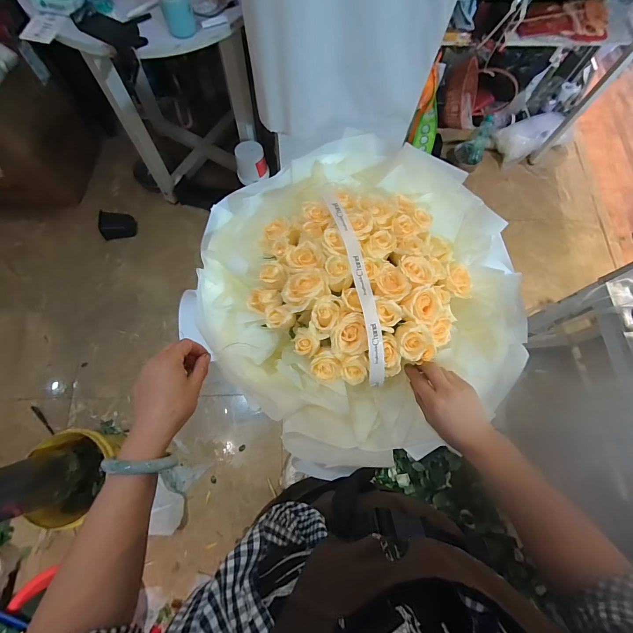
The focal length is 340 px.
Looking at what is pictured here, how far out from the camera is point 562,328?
52.86 inches

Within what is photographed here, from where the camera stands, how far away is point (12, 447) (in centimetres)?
116.6

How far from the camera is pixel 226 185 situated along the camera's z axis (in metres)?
1.636

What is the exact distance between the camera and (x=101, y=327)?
1299 mm

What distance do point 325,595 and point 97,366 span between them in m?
1.348

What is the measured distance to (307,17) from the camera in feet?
2.581

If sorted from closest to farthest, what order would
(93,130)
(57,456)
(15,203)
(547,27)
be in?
(57,456) → (547,27) → (15,203) → (93,130)

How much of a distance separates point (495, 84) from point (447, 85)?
1.017ft

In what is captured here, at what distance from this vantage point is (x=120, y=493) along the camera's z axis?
1.026 feet

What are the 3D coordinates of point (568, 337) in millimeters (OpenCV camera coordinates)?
(994, 84, 1331)

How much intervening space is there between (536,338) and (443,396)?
1.220 metres

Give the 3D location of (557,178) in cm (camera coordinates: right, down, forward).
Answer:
(117.3, -67.0, 163.6)

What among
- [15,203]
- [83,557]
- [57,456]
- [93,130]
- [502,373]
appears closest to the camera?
[83,557]

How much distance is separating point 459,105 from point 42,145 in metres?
1.685

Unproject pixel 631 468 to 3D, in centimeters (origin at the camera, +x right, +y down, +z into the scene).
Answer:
(61.3, 29.5, 65.5)

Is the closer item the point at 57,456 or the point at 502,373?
the point at 502,373

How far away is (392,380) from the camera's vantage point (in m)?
0.493

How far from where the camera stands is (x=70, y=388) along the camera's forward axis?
4.073 feet

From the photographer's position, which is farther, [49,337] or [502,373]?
[49,337]

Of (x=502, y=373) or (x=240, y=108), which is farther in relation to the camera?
(x=240, y=108)

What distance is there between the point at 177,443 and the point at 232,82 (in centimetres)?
123.4

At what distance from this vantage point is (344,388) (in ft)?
1.443

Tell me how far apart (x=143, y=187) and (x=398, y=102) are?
109.3cm
